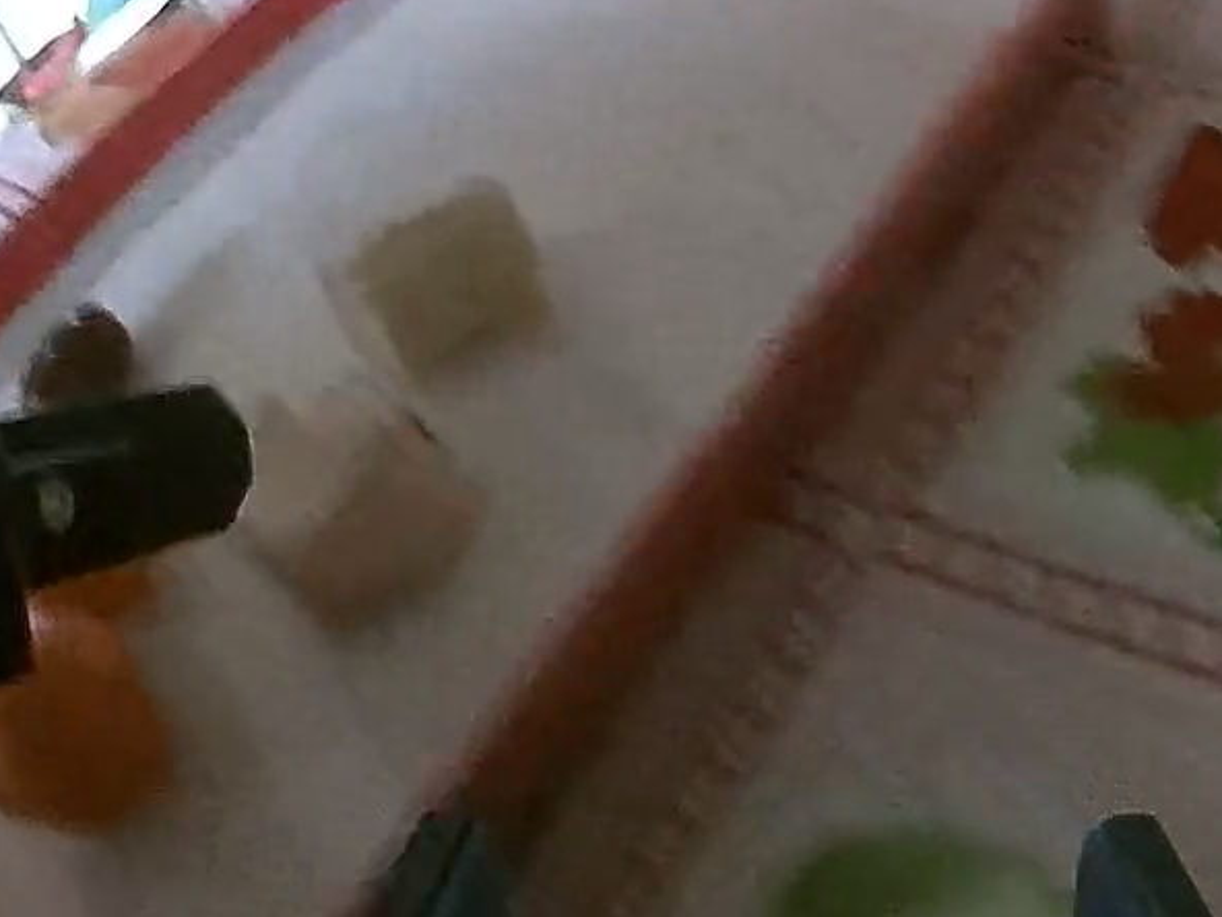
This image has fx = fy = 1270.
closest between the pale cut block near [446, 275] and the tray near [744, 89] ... pale cut block
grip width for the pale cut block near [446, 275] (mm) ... 31
